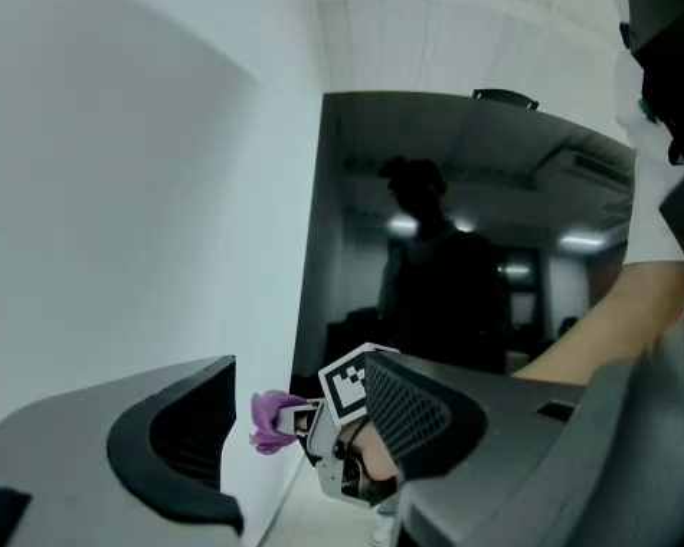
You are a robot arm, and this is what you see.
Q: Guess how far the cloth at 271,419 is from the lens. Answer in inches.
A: 9.6 inches.
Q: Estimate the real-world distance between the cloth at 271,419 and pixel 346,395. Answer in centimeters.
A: 12.2 centimeters.
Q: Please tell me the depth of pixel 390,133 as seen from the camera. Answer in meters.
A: 0.411 meters.
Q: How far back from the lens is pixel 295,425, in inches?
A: 9.3 inches.
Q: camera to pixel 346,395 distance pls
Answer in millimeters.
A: 202 millimeters.
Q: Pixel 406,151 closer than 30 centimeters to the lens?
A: No.
